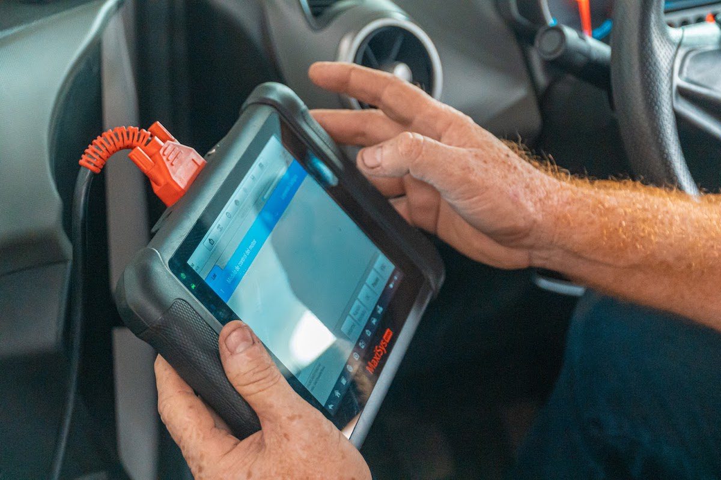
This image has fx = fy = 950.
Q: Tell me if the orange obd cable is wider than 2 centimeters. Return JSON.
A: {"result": true}
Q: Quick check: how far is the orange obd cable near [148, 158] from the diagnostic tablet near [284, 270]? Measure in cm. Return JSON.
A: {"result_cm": 10.3}
